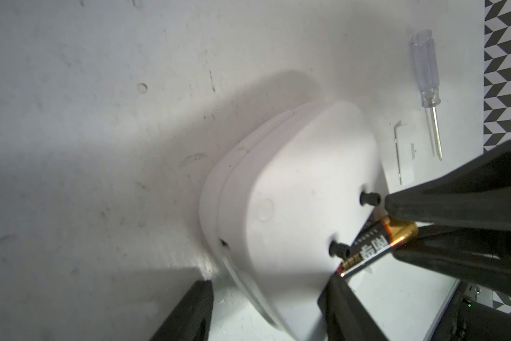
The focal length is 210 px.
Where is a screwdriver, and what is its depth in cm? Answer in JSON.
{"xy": [421, 45], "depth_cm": 22.1}
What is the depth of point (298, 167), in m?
0.078
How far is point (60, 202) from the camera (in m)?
0.069
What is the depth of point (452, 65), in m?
0.293
